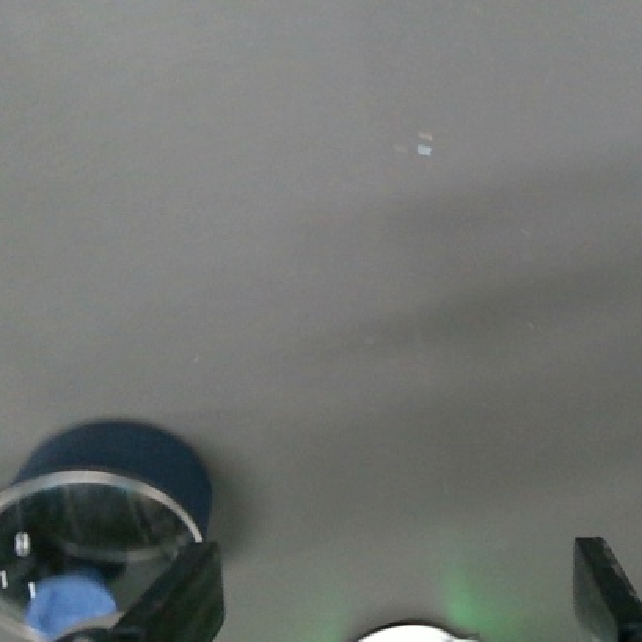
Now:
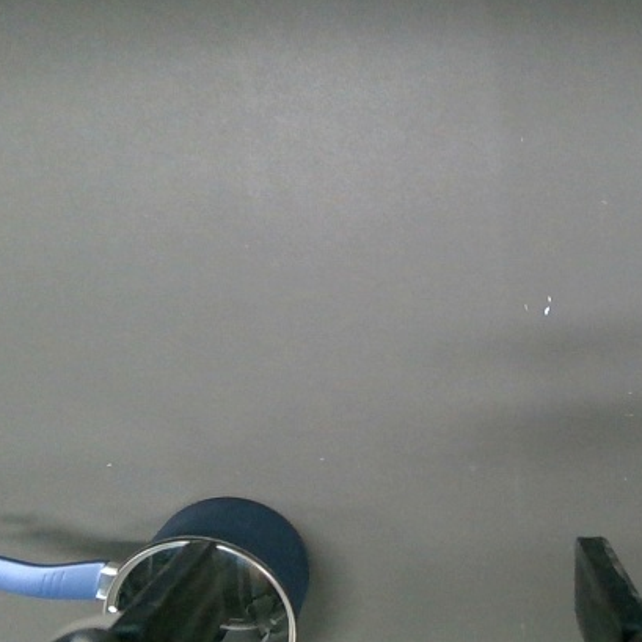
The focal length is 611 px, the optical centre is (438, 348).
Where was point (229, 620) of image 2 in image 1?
[127, 551]
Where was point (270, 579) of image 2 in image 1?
[166, 504]
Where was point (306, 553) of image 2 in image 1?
[201, 463]
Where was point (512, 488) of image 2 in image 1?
[415, 356]
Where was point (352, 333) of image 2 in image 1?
[201, 206]
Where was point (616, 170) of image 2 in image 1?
out of view
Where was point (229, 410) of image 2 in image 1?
[69, 320]
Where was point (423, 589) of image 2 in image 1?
[337, 475]
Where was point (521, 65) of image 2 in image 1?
out of view
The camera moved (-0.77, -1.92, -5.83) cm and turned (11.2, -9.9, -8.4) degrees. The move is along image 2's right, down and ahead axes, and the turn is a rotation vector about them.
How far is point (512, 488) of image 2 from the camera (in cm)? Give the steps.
In image 1: (415, 356)
Lens distortion: small
Without the rotation = (415, 356) rotated by (-11.2, 9.9, 8.4) degrees = (512, 482)
Parallax in y = 482 − 488 = -6 px, too small to triangulate
Estimated depth ≈ 58.7 cm
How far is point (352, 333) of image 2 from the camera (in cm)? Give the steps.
In image 1: (201, 206)
Lens distortion: small
Without the rotation = (201, 206) rotated by (-11.2, 9.9, 8.4) degrees = (334, 308)
Parallax in y = 308 − 333 = -25 px
Pixels from centre = 308 − 348 = -40 px
Depth = (focal length × move down − pixels from centre × move ahead) / parallax = (611 × (-1.92) − (-40) × (-5.83)) / (-25) = (-1173.12 − 233.2) / (-25) = -1406.32 / (-25) = 56.3 cm
